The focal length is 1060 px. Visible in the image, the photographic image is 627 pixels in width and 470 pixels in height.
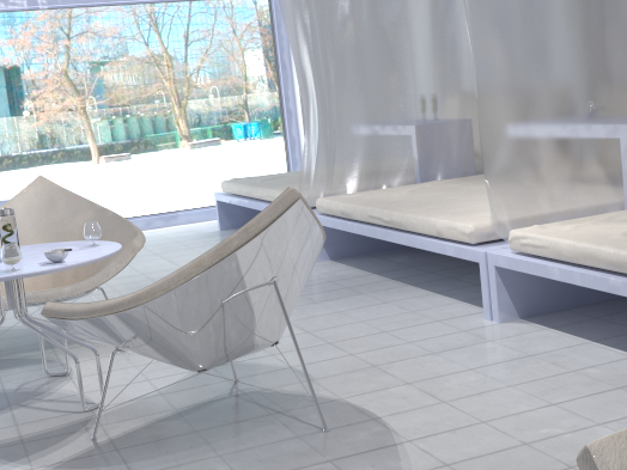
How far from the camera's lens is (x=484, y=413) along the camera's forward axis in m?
3.26

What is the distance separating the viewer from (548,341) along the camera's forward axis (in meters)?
4.01

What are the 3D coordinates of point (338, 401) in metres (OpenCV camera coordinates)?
(0.08, 0.56, 3.57)

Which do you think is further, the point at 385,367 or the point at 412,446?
the point at 385,367

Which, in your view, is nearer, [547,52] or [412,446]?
[412,446]

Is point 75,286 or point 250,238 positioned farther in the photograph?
point 75,286

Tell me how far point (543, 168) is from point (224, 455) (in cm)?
202

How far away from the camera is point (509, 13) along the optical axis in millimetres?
4335

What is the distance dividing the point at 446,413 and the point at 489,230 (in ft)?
4.60

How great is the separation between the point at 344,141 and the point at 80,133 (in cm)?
466

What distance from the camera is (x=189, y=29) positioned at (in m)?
10.7

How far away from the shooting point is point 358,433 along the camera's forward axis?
3221mm

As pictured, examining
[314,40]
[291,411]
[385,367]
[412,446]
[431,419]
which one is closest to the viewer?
[412,446]

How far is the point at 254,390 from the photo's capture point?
383 centimetres

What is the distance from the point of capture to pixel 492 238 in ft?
15.0

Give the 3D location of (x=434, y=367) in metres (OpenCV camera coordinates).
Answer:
(0.44, 0.48, 3.84)

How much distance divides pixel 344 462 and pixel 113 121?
26.4ft

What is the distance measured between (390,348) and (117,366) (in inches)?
44.4

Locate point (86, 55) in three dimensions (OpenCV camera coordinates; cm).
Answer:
(-218, -173, 1043)

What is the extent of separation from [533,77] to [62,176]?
691cm

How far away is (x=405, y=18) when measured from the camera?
6524mm

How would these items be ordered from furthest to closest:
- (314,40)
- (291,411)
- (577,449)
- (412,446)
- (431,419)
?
(314,40) > (291,411) > (431,419) > (412,446) > (577,449)

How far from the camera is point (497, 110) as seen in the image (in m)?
4.38
